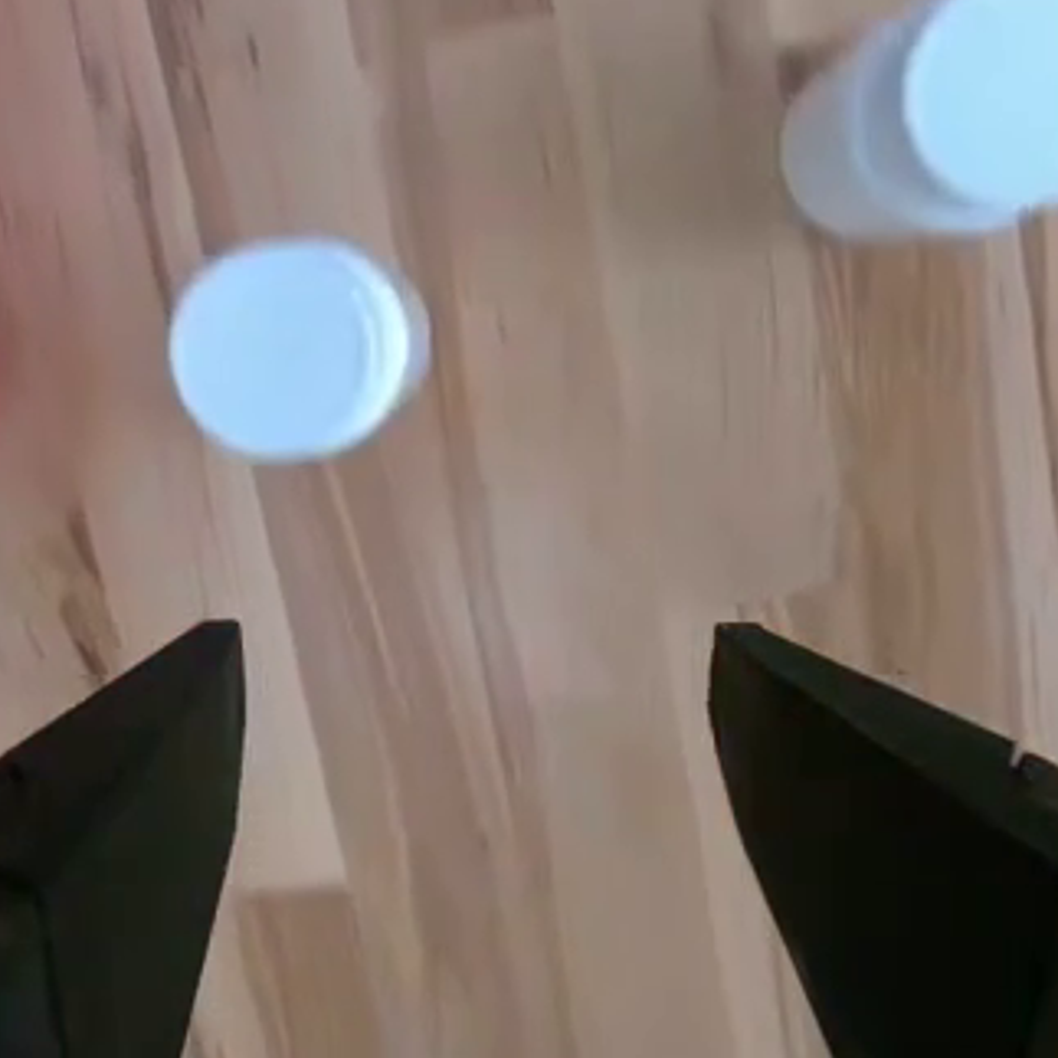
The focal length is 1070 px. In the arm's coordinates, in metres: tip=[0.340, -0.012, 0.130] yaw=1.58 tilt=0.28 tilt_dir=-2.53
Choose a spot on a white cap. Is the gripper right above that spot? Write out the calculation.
White cap: pixel (296, 325)
Where the gripper would land: (531, 481)
Error right in the image ≈ -0.037 m
Error up in the image ≈ 0.034 m
Image right, in the arm's axes = (cos(yaw), sin(yaw)) = (cos(1.58), sin(1.58)) = (-0.009, 1.000)
Image up, in the arm's axes = (-sin(yaw), cos(yaw)) = (-1.000, -0.009)
Move = error right × image right + error up × image up = -0.037 × (-0.009, 1.000) + 0.034 × (-1.000, -0.009) = (-0.034, -0.037) m
Goal = tip + move = (0.340, -0.012) + (-0.034, -0.037) = (0.306, -0.049) m
Length of the move = √((-0.034)² + (-0.037)²) = 0.050 m
Lined up (within 0.02 m)? 0.050 ≥ 0.02, so no
